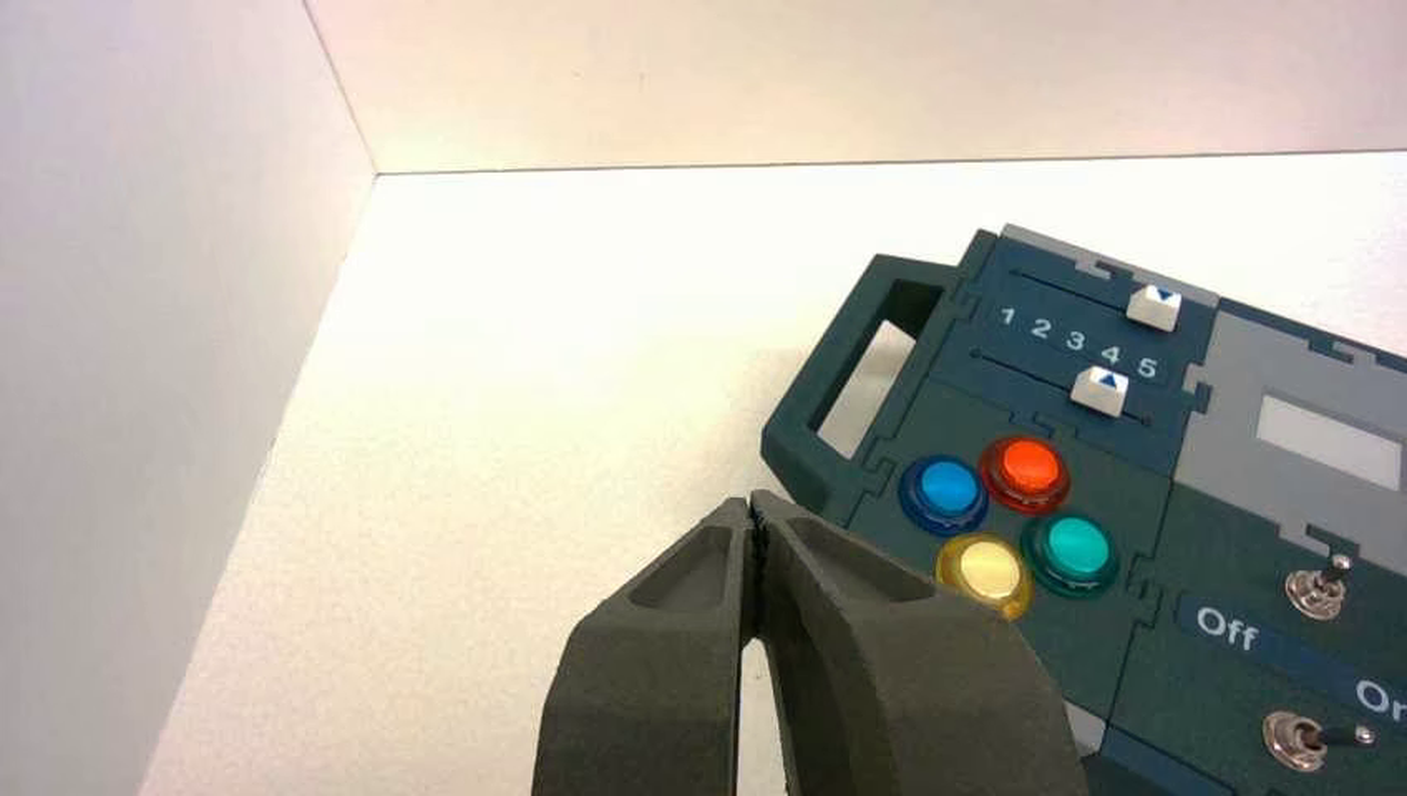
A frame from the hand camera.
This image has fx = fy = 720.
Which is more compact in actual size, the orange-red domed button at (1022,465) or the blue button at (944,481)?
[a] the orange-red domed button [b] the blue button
[b]
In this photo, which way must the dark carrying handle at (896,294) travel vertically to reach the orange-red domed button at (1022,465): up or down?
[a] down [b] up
[a]
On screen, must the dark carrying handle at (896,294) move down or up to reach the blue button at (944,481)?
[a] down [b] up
[a]
